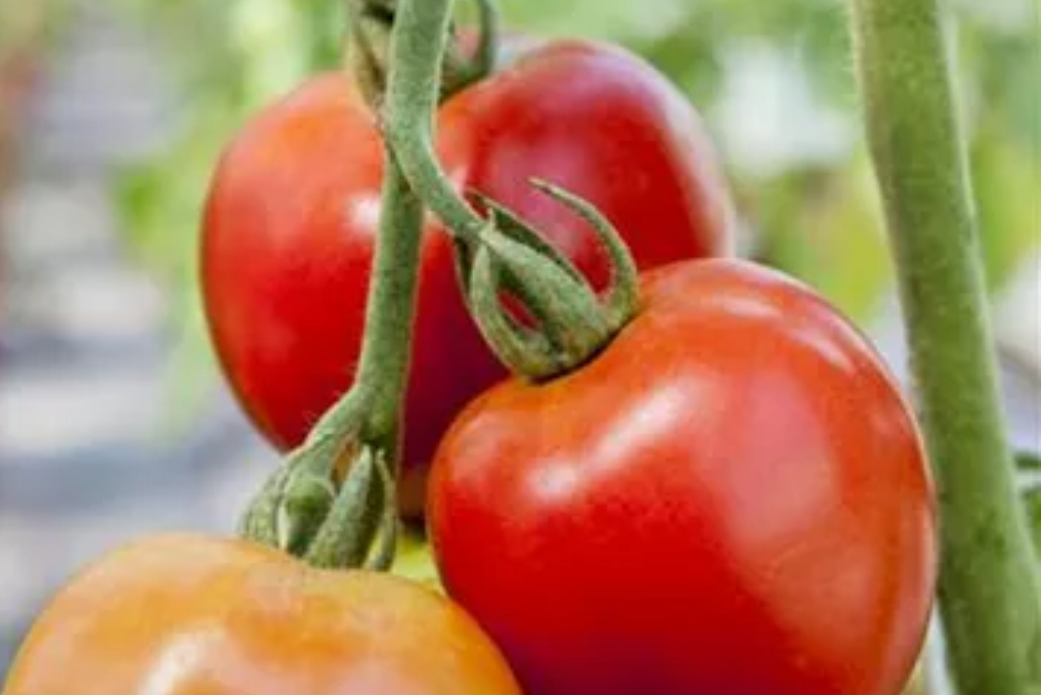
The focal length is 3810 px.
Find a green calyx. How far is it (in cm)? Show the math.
Pixel: (543, 288)
Edge pixels: (476, 203), (605, 344)
Apparent size = √((605 - 476)² + (344 - 203)²) = 191 px
Actual size ≈ 2.3 cm
Depth = focal length · actual size / apparent size = 3810 · 2.3 / 191 = 45.9 cm
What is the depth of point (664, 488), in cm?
43.5
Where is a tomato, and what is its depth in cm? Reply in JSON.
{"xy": [699, 532], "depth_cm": 43.4}
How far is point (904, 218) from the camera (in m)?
0.481
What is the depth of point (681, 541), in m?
0.434
